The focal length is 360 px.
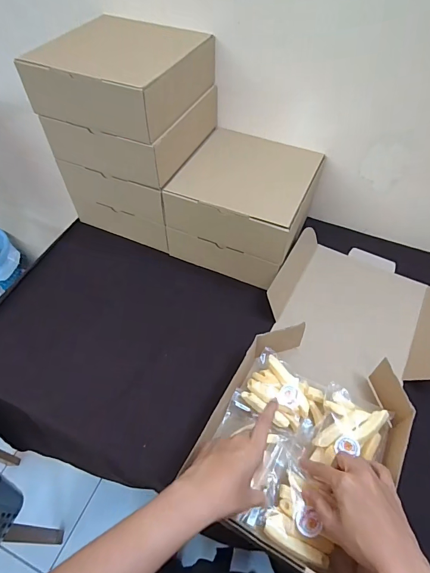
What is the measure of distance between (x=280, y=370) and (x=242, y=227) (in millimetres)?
218

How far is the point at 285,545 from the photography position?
38.6cm

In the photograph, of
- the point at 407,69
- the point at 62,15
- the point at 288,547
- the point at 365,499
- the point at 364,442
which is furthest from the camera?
the point at 62,15

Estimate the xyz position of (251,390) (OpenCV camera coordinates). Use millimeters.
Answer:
(48, 138, 479)

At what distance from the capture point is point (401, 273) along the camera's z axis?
0.656 m

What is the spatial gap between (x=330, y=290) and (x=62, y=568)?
51.7 cm

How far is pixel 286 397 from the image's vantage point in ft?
1.549

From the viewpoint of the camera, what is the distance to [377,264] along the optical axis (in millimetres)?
667

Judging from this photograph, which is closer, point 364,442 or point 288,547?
point 288,547

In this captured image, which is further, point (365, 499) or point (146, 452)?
point (146, 452)

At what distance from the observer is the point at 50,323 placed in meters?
0.568

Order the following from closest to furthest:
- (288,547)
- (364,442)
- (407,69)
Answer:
(288,547) → (364,442) → (407,69)

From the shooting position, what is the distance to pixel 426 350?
53.6 centimetres

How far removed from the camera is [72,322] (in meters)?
0.567

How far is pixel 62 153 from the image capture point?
0.589 metres

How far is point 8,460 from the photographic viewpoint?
115.2 centimetres

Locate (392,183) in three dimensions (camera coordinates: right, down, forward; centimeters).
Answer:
(30.1, -17.5, 61.0)

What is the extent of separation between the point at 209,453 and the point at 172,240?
38.1 cm

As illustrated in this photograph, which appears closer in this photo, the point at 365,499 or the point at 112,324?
the point at 365,499

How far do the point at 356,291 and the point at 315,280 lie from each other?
0.234 feet

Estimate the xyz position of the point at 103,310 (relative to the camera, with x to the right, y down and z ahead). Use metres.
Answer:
(-0.183, 0.039, 0.594)

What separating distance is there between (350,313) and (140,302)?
35.9 centimetres

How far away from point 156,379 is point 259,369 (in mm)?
189
